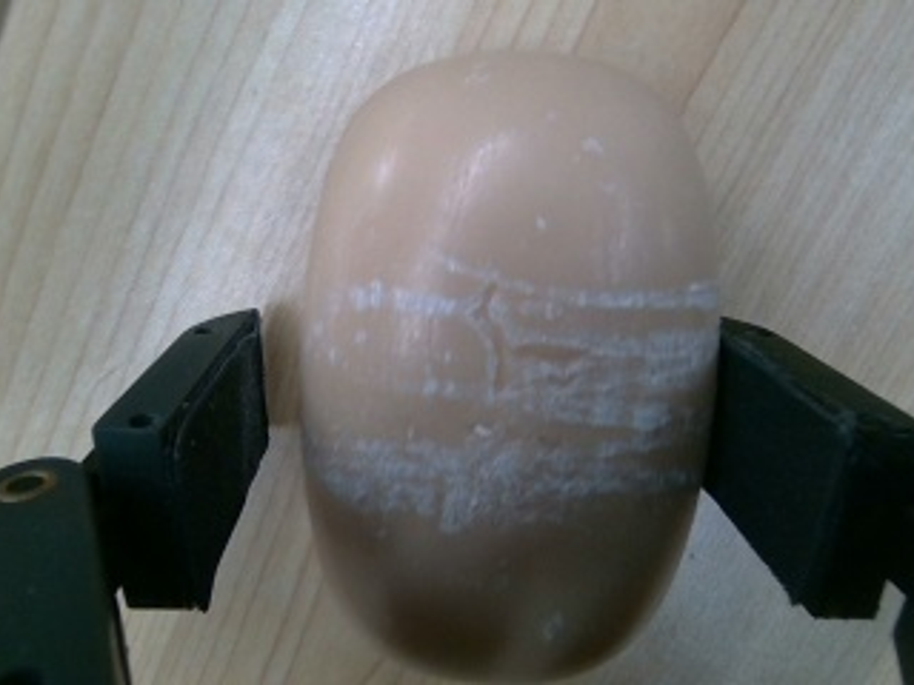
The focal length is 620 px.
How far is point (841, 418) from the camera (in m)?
0.062
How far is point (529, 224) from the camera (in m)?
0.070
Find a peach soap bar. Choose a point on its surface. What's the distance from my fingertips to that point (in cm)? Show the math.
Where the fingertips would meet: at (464, 353), depth ≈ 11.2 cm
Peach soap bar: at (509, 355), depth ≈ 7.1 cm
Ahead = object depth - fingertip depth = 7.1 - 11.2 = -4.1 cm
Right of the fingertips ≈ 0.2 cm
Down from the fingertips ≈ -0.1 cm
Distance = sqrt(ahead^2 + right^2 + down^2) = sqrt((-4.1)^2 + 0.2^2 + (-0.1)^2) = 4.1 cm
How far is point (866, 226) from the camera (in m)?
0.097
